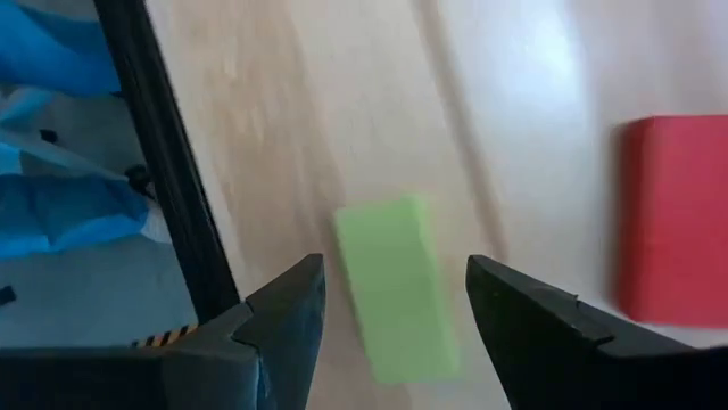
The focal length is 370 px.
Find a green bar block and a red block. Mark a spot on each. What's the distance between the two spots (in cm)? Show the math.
Green bar block: pixel (396, 288), depth ≈ 12.5 cm
Red block: pixel (671, 219), depth ≈ 11.0 cm
Difference across the image ≈ 8.6 cm
Depth difference = 12.5 - 11.0 = 1.5 cm
Straight-line distance = √(difference across the image² + depth difference²) = √(8.6² + 1.5²) = 8.7 cm
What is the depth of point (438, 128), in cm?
12.6
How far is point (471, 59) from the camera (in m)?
0.121
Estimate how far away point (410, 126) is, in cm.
12.8
